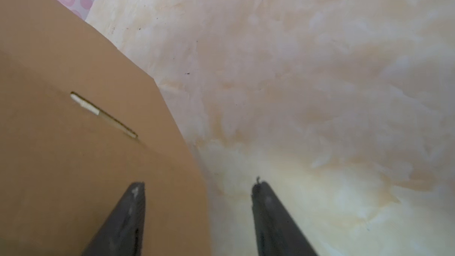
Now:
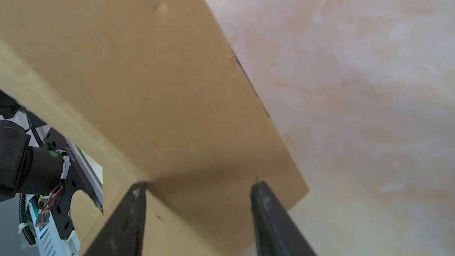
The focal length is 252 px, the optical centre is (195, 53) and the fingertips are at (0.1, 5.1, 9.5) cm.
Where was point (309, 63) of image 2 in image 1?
[249, 61]
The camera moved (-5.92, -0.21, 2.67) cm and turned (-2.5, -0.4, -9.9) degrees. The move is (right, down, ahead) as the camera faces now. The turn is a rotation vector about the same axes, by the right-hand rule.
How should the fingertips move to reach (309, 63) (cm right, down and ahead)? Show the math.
In image 1: (249, 61)
Lens distortion: small
Corrected for the turn = (249, 61) rotated by (2.5, 0.4, 9.9) degrees = (250, 59)
Shift in x = 250 - 309 = -59 px
Pixels from centre = 250 - 195 = 55 px
Depth = (focal length × move right - pixels from centre × move ahead) / shift = (252 × (-5.92) - 55 × 2.67) / (-59) = (-1491.84 - 146.85) / (-59) = -1638.69 / (-59) = 27.8 cm
Right of the camera = (x - centre x) × depth / focal length = (309 - 195) × 27.8 / 252 = 12.6 cm
Down from the camera = (y - centre y) × depth / focal length = (63 - 53) × 27.8 / 252 = 1.1 cm
Offset = (right, down, depth) - fingertips = (12.6, 1.1, 27.8) - (0.1, 5.1, 9.5) = (12.5, -4.0, 18.3) cm
Between the fingers? no
